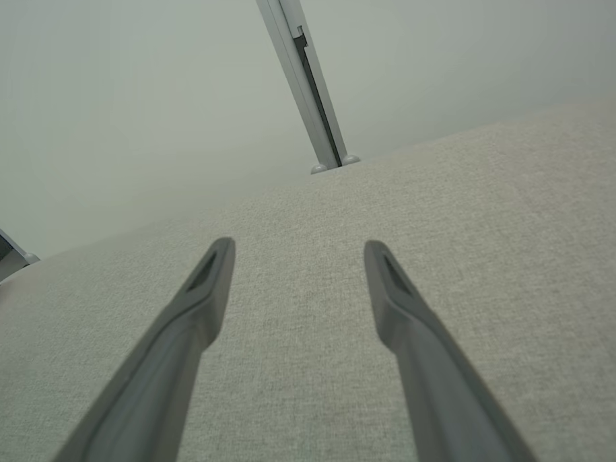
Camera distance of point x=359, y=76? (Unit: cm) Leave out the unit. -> 59.5
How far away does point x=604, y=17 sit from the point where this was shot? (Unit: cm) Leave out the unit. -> 49.8
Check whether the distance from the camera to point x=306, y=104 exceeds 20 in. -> yes
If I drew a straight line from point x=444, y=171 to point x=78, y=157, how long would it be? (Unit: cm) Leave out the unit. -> 81.4
